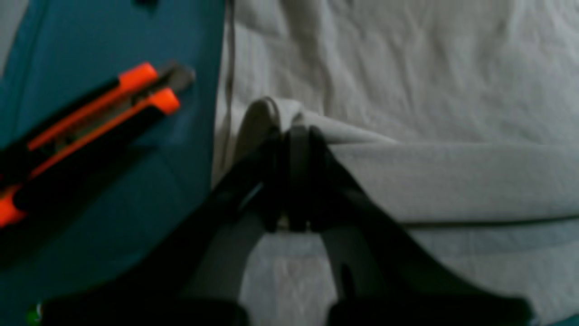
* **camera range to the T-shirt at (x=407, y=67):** 16.9 centimeters.
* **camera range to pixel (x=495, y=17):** 18.4 centimeters.
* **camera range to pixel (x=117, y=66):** 15.8 centimeters.
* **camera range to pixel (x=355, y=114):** 16.1 centimeters.
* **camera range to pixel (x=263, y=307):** 13.9 centimeters.
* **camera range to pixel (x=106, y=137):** 13.5 centimeters.
